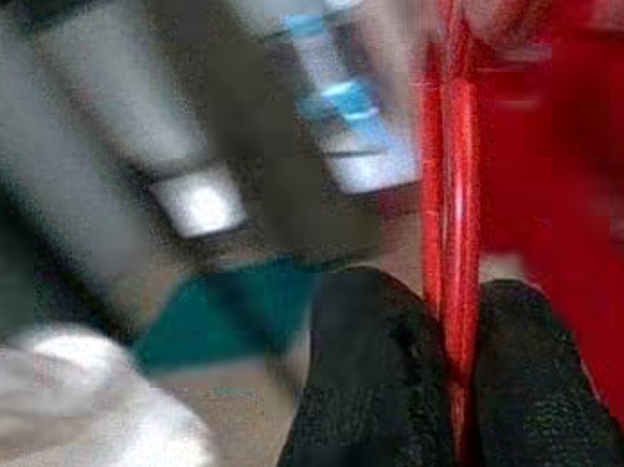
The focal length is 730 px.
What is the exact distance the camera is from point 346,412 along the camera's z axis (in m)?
0.066

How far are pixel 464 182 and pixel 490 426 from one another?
3.1cm

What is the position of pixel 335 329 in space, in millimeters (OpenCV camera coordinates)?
(3, 10, 77)

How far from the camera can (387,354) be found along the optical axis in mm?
72

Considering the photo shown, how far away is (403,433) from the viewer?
2.46 inches

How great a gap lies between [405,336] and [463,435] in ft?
0.039

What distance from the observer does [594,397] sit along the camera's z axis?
0.067 metres

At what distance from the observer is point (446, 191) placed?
8.7 cm

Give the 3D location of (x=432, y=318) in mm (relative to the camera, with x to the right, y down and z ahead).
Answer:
(13, 9, 77)

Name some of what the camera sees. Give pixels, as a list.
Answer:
- bare red hanger (457, 155)

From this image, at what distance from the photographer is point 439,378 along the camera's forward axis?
70 mm

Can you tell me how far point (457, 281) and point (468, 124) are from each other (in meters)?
0.020

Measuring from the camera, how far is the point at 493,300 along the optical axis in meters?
0.080

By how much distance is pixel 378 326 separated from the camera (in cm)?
7.6
